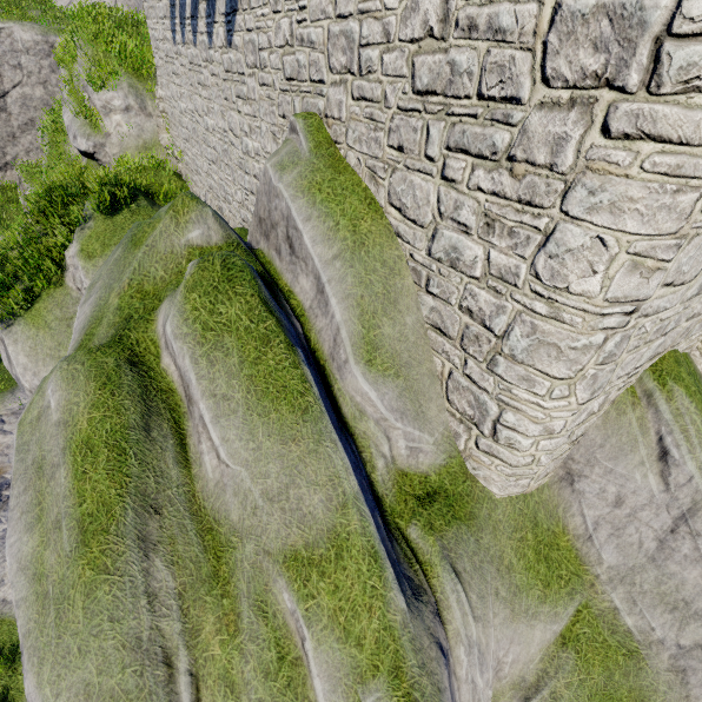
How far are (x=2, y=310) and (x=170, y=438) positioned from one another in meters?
13.8

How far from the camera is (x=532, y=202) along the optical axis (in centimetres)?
336

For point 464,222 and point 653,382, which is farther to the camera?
point 653,382

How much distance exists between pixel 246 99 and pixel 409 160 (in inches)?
225

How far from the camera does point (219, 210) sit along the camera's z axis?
12.8 meters

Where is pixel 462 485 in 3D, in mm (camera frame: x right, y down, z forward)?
(1505, 1816, 5162)

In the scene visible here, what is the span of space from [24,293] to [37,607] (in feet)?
43.1

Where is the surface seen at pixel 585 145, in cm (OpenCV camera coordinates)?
(181, -159, 287)

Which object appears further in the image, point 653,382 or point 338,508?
point 653,382

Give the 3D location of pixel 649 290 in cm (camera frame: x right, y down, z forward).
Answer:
(261, -54, 330)

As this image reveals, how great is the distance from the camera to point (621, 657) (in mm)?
4809

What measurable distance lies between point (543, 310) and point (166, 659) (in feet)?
15.2

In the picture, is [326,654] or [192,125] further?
[192,125]

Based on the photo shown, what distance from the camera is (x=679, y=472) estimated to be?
4.63 meters

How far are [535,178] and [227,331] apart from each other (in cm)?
327

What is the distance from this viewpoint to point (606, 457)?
498 cm

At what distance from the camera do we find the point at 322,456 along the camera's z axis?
3.76 meters

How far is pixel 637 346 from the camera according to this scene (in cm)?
409

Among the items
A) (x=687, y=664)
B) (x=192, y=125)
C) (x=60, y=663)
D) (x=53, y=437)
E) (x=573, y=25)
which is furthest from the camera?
(x=192, y=125)

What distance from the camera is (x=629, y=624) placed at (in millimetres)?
4866

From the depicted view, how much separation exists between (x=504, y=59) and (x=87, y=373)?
16.4ft

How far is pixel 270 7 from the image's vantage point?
20.4ft

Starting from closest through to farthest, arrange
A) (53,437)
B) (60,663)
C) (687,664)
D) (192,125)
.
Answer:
(60,663), (53,437), (687,664), (192,125)
